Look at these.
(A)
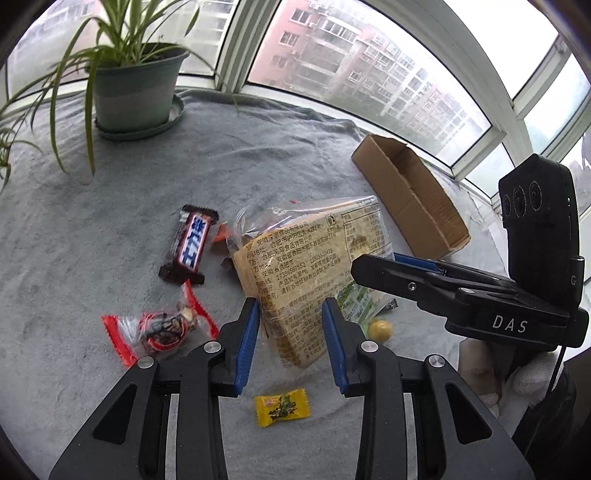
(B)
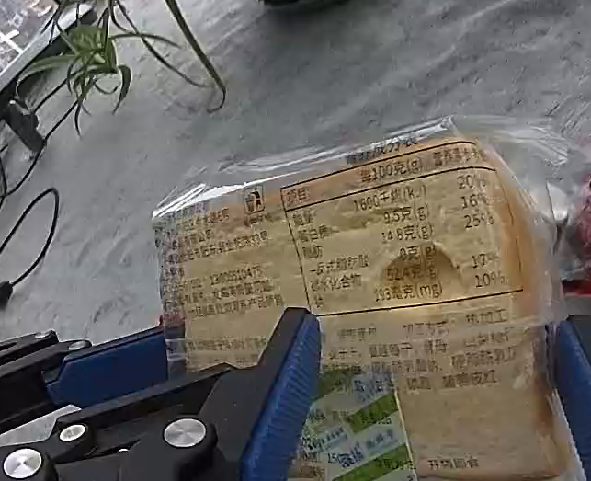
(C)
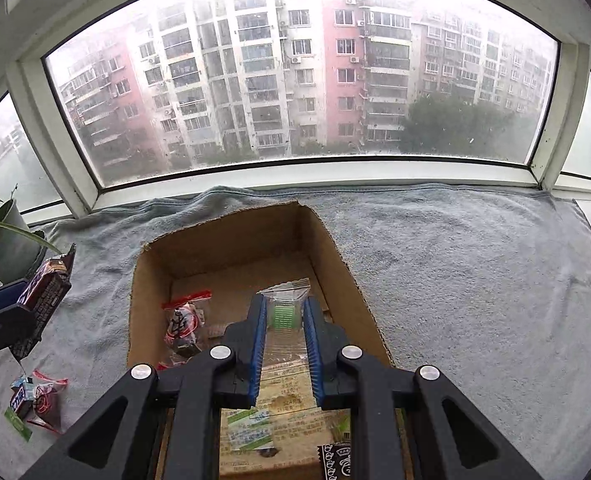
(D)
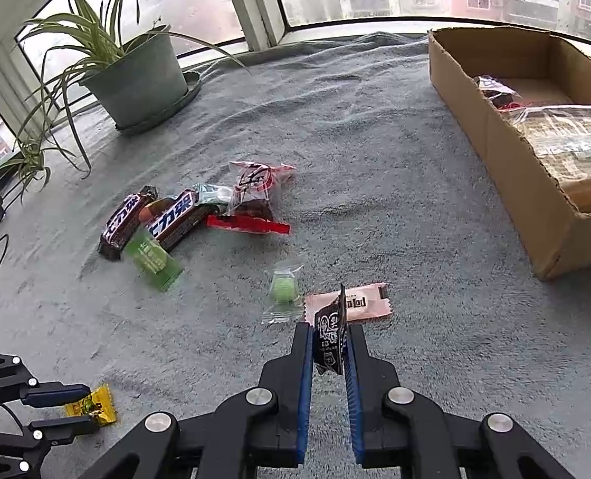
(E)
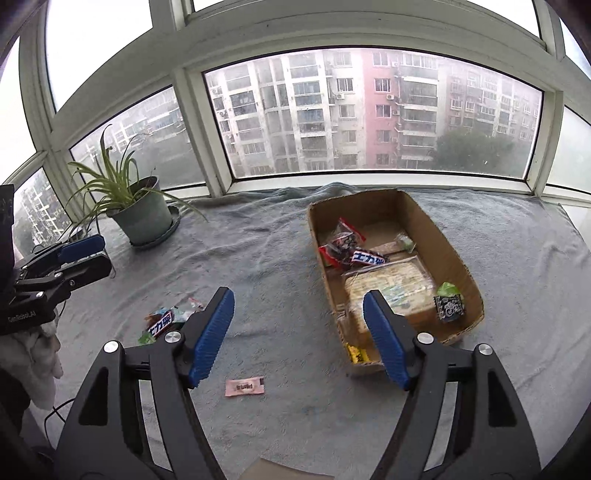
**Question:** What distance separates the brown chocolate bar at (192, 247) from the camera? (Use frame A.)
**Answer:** Approx. 177 mm.

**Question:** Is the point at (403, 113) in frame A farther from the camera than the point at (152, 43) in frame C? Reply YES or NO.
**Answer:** YES.

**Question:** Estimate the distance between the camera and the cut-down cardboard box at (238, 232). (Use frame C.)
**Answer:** Approx. 247 mm.

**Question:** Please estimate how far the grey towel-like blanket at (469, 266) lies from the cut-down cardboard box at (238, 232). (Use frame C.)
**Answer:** Approx. 260 mm.

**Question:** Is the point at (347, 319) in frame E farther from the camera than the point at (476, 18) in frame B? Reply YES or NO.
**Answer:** NO.

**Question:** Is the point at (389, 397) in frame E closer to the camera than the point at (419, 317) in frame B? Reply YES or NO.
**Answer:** NO.

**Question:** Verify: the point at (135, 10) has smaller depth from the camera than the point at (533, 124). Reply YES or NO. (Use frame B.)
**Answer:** NO.

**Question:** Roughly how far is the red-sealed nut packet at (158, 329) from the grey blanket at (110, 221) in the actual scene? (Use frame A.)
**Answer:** Approx. 126 mm.

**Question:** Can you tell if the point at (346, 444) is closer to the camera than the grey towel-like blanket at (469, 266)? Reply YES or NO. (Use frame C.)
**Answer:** YES.

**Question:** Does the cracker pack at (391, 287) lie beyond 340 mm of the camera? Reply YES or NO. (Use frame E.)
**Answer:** NO.

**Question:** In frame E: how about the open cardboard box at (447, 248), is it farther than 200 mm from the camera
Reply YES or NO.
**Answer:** YES.

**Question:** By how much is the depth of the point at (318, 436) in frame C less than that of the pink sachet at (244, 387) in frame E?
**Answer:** 91 mm.

